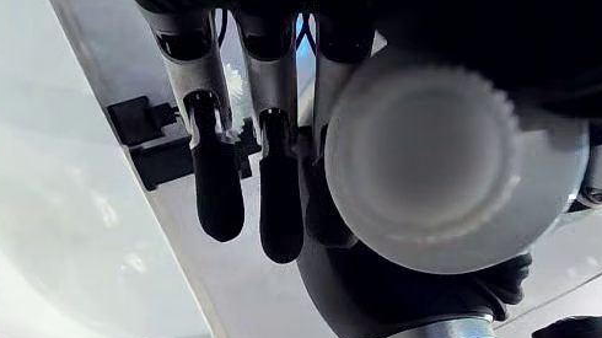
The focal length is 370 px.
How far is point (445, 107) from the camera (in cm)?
9.8
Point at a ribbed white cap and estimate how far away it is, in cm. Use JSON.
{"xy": [424, 157], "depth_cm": 10.3}
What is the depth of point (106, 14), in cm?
40.7
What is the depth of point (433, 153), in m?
0.102
